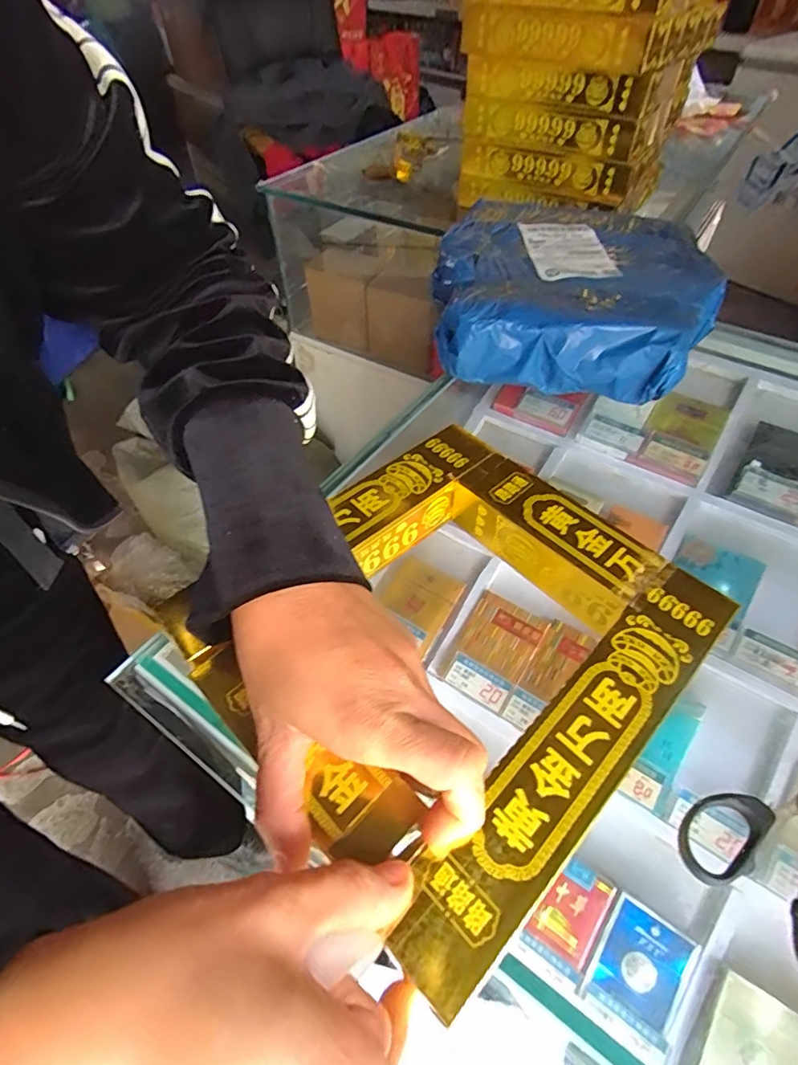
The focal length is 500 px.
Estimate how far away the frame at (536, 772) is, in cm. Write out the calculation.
Endpoints: (732, 600), (436, 1016)
Real span ≈ 28.5 cm
Apparent span = √((732 - 436)² + (1016 - 600)²) = 511 px
Depth = focal length × real span / apparent span = 500 × 28.5 / 511 = 27.9 cm
